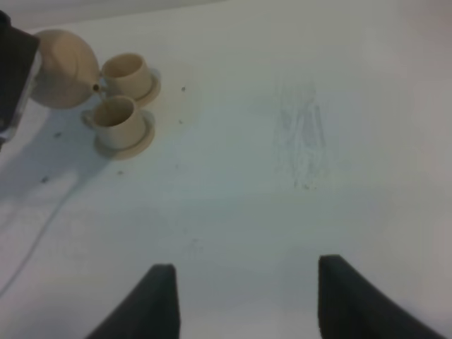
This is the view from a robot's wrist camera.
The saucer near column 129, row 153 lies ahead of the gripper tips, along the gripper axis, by 0.394 m.
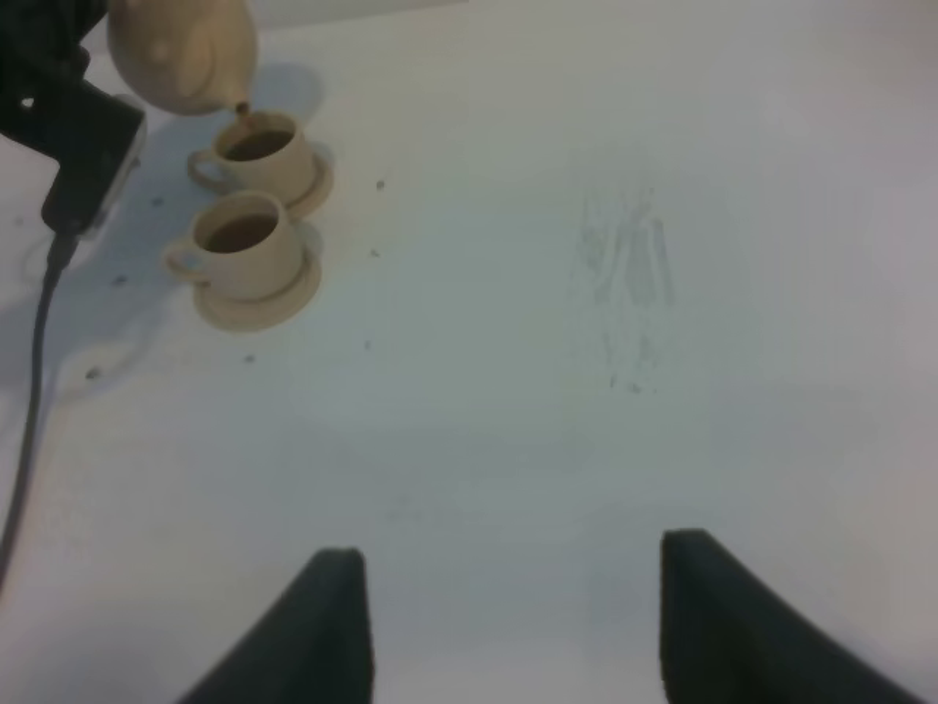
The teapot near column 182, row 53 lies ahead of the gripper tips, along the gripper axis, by 0.414 m.
